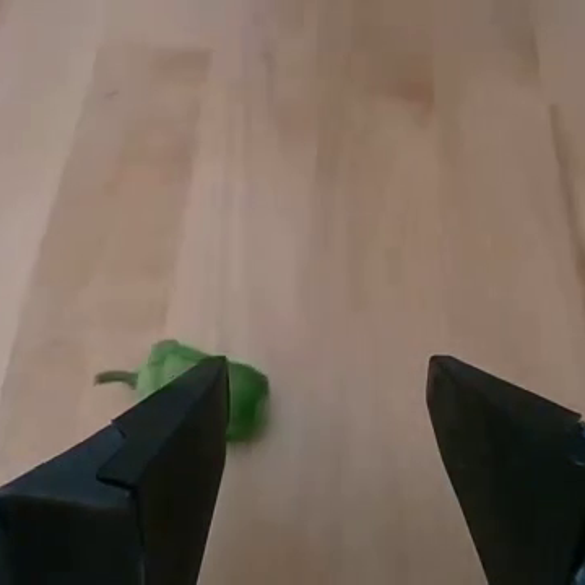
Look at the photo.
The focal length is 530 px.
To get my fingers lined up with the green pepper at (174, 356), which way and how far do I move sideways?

left: 3.9 cm

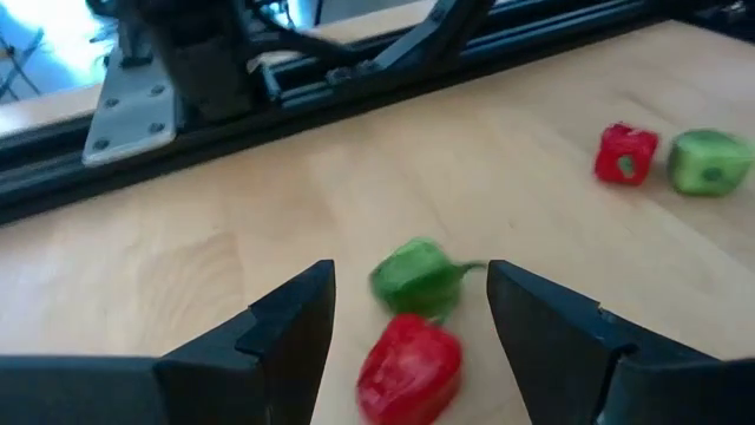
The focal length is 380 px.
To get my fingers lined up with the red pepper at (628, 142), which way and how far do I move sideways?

right: 10.3 cm

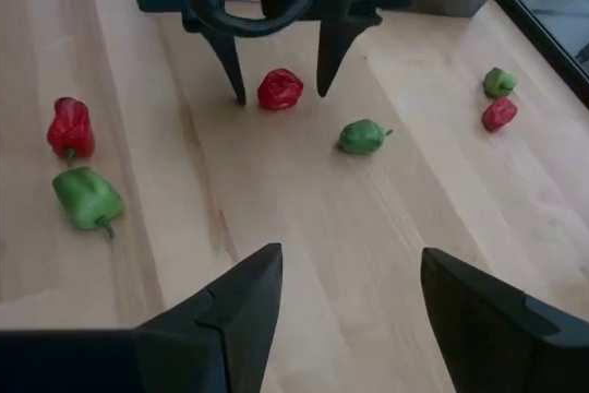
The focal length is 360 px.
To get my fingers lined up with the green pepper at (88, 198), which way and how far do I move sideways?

left: 14.0 cm

